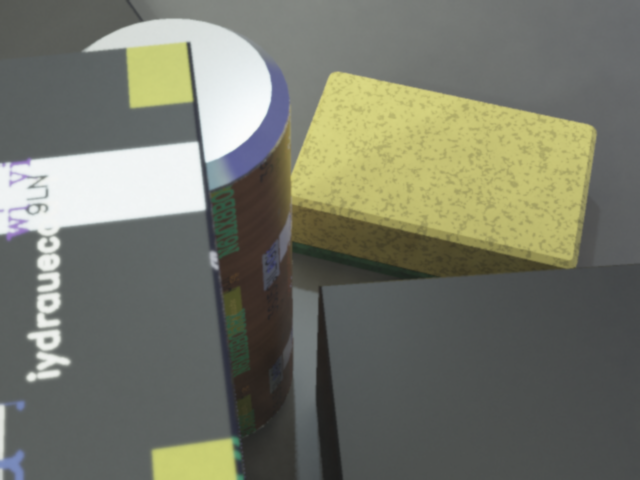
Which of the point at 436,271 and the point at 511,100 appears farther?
the point at 511,100

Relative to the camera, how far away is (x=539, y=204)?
320 millimetres

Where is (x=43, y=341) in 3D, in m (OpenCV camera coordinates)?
(-0.035, 0.013, 0.120)

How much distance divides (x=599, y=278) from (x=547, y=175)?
0.077m

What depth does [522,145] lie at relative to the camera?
1.098ft

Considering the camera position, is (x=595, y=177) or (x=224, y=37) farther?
(x=595, y=177)

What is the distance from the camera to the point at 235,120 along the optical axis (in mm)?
202

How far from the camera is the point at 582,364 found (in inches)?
9.54

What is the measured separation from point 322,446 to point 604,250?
0.132 meters

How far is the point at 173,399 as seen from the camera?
0.378 ft

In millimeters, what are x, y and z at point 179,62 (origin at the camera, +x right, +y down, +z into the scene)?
(-22, -28, 148)

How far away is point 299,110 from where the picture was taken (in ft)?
1.263

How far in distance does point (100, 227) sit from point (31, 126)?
0.022 m

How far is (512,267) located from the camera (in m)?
0.315

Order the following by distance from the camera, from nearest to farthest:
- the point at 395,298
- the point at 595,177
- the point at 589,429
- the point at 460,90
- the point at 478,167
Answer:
the point at 589,429
the point at 395,298
the point at 478,167
the point at 595,177
the point at 460,90

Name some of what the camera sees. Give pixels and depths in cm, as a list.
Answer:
- sponge (437, 183): 32.4 cm

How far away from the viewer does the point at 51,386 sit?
116 mm

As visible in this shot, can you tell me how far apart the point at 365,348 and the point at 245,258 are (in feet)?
0.141
